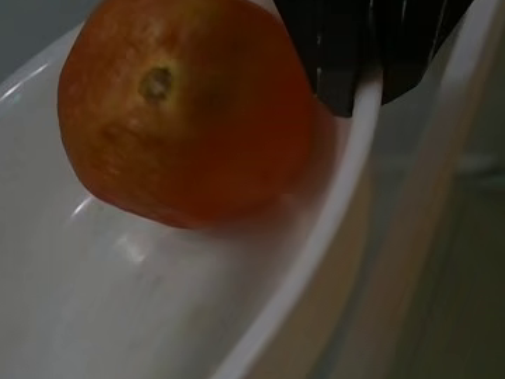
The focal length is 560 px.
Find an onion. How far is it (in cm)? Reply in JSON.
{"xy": [183, 101], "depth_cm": 11.8}
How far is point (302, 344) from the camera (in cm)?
8.7
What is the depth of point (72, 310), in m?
0.176
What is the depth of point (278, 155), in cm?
13.0
